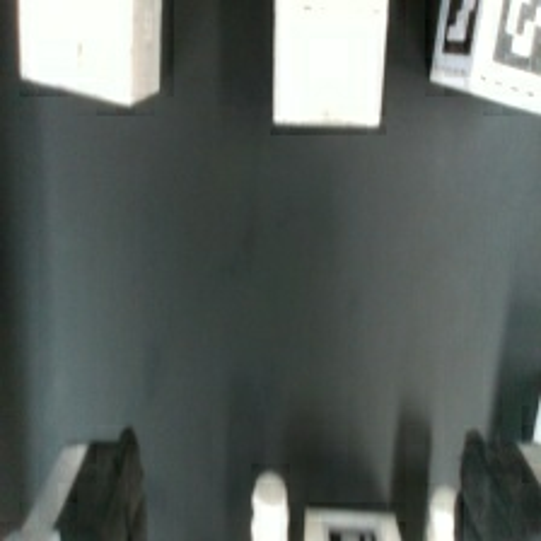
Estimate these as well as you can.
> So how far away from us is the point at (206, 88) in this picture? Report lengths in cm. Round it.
Approximately 14 centimeters.
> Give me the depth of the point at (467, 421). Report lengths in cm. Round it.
I'd estimate 16 centimeters.
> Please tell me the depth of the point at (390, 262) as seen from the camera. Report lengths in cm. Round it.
About 15 centimeters from the camera.
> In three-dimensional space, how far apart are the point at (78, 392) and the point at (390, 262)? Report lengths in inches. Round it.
Just about 5 inches.
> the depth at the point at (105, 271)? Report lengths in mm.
Estimated at 147 millimeters.
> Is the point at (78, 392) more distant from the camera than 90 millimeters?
yep
